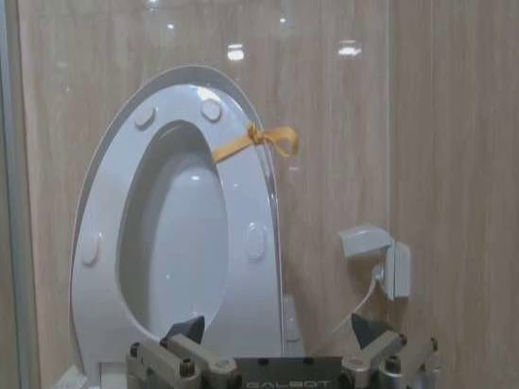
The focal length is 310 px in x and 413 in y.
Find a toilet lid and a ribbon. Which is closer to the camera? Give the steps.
Toilet lid: at (175, 238), depth ≈ 56.4 cm
Ribbon: at (276, 136), depth ≈ 47.5 cm
Comparison: 47.5 < 56.4
Closer to the camera: ribbon
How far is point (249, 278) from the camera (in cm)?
46.0
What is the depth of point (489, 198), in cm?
41.5
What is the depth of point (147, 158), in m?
0.53
